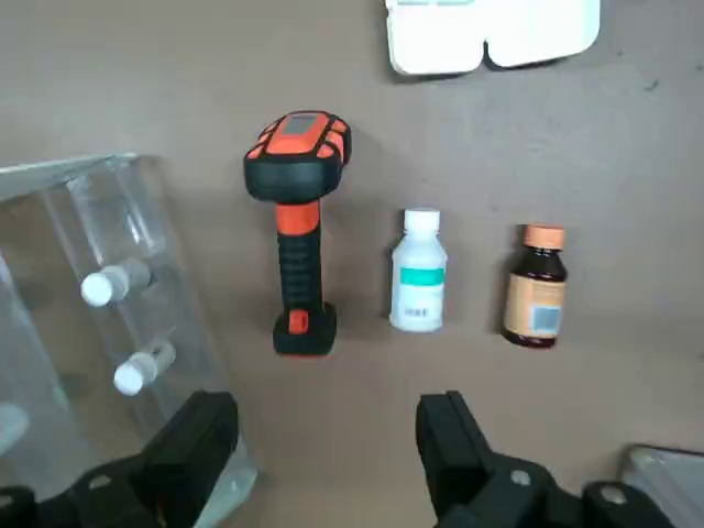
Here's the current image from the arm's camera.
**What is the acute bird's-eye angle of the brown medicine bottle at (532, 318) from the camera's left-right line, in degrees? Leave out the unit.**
87

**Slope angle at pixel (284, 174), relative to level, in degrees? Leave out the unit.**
4

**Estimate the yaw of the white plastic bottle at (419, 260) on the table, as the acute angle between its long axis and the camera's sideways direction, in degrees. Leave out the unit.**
89

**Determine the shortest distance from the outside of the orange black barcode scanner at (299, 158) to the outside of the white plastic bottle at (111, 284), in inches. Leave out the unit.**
5.6

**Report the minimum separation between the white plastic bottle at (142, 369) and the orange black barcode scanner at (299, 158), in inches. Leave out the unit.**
5.2

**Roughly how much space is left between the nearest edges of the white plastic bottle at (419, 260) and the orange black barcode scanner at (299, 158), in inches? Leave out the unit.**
1.7

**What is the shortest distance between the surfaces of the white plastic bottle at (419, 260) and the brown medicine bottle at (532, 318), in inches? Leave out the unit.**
2.1

